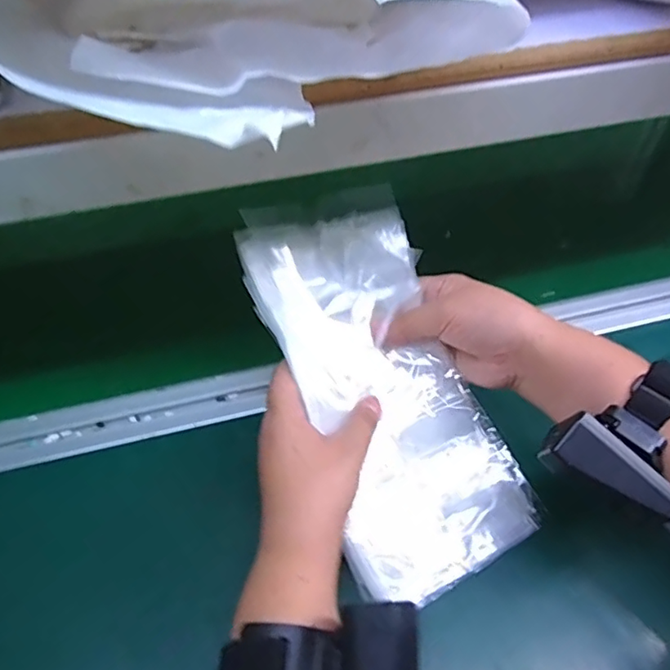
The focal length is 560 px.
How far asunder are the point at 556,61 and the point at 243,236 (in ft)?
0.719

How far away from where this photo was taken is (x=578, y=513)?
37.5cm

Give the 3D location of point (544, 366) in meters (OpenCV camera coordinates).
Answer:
(0.130, 0.019, 0.348)

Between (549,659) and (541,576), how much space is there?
0.048 metres

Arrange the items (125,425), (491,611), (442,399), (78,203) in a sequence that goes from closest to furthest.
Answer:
(78,203), (491,611), (442,399), (125,425)

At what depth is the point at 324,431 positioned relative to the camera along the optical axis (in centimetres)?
35.7

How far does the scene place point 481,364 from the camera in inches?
14.84

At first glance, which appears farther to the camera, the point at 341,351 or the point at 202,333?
the point at 202,333

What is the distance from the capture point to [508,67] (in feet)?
1.062

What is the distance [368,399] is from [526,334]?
4.35 inches

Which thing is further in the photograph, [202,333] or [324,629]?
[202,333]

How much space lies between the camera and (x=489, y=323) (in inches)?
14.35

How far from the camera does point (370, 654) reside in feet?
0.852

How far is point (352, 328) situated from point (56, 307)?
0.317 meters

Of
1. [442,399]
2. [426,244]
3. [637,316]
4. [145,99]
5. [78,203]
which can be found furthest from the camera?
[426,244]

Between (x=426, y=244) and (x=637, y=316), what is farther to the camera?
(x=426, y=244)

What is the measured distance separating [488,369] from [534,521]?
10.6 cm

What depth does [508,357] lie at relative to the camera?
363 mm

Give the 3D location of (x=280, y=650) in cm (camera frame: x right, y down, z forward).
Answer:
(-2.6, 15.1, 26.8)

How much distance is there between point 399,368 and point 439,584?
143mm

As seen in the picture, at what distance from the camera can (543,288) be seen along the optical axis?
564 mm

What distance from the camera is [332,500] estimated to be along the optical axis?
31.9 centimetres

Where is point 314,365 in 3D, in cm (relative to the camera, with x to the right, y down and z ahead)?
(-1.4, 2.1, 38.0)
